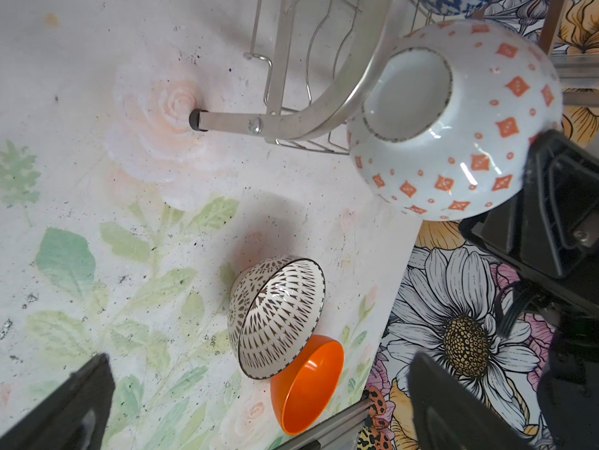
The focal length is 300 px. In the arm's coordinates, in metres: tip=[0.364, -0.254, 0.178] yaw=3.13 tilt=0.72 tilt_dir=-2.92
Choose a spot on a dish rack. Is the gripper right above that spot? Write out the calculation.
Dish rack: pixel (237, 120)
Spot straight below the gripper: (103, 220)
Gap right in the image: about 0.067 m
Gap up in the image: about 0.064 m
Image right, in the arm's axes = (cos(yaw), sin(yaw)) = (cos(3.13), sin(3.13)) = (-1.000, 0.012)
Image up, in the arm's axes = (-sin(yaw), cos(yaw)) = (-0.012, -1.000)
Move = gap right * image right + gap up * image up = 0.067 * (-1.000, 0.012) + 0.064 * (-0.012, -1.000) = (-0.068, -0.063) m
Goal = tip + move = (0.364, -0.254) + (-0.068, -0.063) = (0.296, -0.317) m
Distance to move = sqrt((-0.068)^2 + (-0.063)^2) = 0.093 m
Lined up (within 0.02 m)? 0.093 >= 0.02, so no
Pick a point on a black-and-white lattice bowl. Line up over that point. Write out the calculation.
Black-and-white lattice bowl: pixel (276, 314)
Spot straight below the gripper: (103, 220)
Gap right in the image: about 0.152 m
Gap up in the image: about -0.137 m
Image right, in the arm's axes = (cos(yaw), sin(yaw)) = (cos(3.13), sin(3.13)) = (-1.000, 0.012)
Image up, in the arm's axes = (-sin(yaw), cos(yaw)) = (-0.012, -1.000)
Move = gap right * image right + gap up * image up = 0.152 * (-1.000, 0.012) + (-0.137) * (-0.012, -1.000) = (-0.150, 0.139) m
Goal = tip + move = (0.364, -0.254) + (-0.150, 0.139) = (0.214, -0.115) m
Distance to move = sqrt((-0.150)^2 + 0.139^2) = 0.205 m
Lined up already (within 0.02 m)? 0.205 >= 0.02, so no
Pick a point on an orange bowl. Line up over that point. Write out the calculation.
Orange bowl: pixel (307, 384)
Spot straight below the gripper: (103, 220)
Gap right in the image: about 0.199 m
Gap up in the image: about -0.256 m
Image right, in the arm's axes = (cos(yaw), sin(yaw)) = (cos(3.13), sin(3.13)) = (-1.000, 0.012)
Image up, in the arm's axes = (-sin(yaw), cos(yaw)) = (-0.012, -1.000)
Move = gap right * image right + gap up * image up = 0.199 * (-1.000, 0.012) + (-0.256) * (-0.012, -1.000) = (-0.196, 0.258) m
Goal = tip + move = (0.364, -0.254) + (-0.196, 0.258) = (0.168, 0.004) m
Distance to move = sqrt((-0.196)^2 + 0.258^2) = 0.324 m
Lined up already (within 0.02 m)? 0.324 >= 0.02, so no
